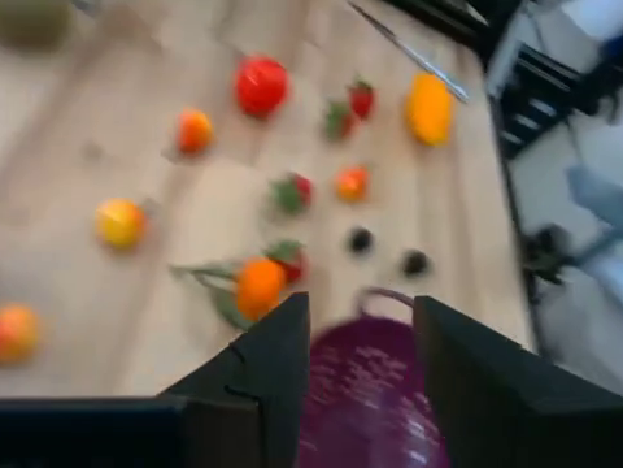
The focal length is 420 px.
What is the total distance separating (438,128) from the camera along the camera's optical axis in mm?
416

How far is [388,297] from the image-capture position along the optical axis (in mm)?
332

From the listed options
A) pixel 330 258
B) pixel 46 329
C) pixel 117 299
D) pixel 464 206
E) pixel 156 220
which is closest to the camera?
pixel 46 329

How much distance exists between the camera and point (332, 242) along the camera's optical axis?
1.092 ft

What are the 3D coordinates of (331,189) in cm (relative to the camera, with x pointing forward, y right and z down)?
(35.5, 1.7, -3.8)

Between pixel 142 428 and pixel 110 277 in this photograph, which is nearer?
pixel 142 428

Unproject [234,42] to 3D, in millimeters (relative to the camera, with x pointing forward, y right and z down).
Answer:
(382, -70, -173)

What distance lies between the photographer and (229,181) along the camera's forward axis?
32.1 cm

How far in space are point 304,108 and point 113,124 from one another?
159mm

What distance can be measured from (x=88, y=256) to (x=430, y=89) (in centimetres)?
34.7

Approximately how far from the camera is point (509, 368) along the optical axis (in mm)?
66

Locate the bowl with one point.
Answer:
(360, 389)

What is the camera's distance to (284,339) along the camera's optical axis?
0.078m

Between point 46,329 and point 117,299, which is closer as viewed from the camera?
point 46,329

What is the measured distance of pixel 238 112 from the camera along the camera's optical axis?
35.1cm

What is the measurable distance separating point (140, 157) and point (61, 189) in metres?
0.055

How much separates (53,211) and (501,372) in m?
0.280

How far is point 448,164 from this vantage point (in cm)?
42.3
